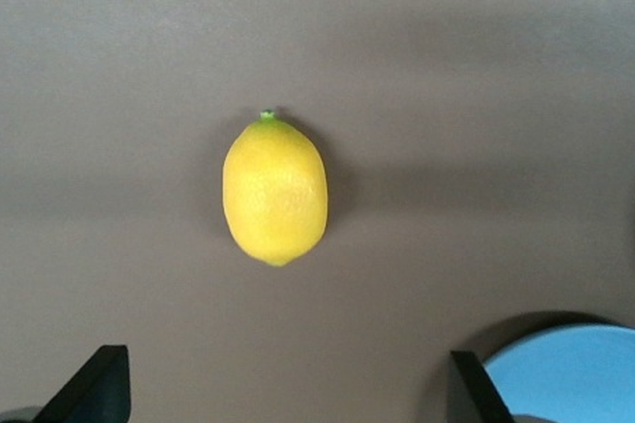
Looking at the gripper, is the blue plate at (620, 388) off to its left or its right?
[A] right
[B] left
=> A
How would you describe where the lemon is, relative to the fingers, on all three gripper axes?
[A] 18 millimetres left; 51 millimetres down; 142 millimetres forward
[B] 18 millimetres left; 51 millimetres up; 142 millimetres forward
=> B
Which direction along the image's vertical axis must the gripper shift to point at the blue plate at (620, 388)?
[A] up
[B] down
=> B
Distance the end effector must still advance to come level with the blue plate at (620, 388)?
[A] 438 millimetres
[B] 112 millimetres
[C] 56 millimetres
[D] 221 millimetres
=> D
